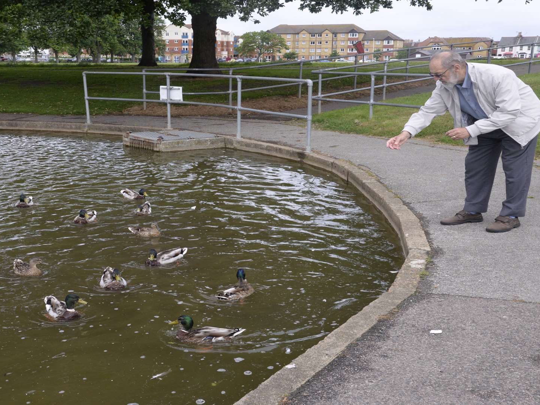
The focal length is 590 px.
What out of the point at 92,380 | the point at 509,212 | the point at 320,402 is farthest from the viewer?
the point at 509,212

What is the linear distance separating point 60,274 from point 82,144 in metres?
8.07

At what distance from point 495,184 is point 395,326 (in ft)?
16.2

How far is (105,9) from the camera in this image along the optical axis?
66.6 feet

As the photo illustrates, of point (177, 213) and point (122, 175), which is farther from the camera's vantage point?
point (122, 175)

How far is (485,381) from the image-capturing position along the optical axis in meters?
3.25

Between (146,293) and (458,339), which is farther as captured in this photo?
(146,293)

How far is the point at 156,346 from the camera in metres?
4.19

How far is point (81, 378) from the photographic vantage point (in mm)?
3730

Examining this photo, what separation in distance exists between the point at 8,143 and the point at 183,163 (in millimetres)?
4744

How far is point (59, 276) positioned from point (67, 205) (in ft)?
8.61

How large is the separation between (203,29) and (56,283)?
67.7 ft

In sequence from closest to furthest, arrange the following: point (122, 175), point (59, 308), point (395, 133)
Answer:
1. point (59, 308)
2. point (122, 175)
3. point (395, 133)

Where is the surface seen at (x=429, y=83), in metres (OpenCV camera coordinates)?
(6.83, -5.13, 25.45)

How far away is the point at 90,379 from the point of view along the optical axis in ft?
12.2

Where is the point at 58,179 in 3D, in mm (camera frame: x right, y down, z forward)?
(-3422, -379, 9429)

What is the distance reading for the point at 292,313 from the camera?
474cm

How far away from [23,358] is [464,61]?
4.52 metres

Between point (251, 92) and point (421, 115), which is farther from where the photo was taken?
point (251, 92)

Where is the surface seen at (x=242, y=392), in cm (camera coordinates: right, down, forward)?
(-17, 116, 359)

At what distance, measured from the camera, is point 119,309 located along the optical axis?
15.8 feet

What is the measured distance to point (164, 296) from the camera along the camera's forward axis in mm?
5099

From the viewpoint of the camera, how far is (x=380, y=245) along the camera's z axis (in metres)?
6.39
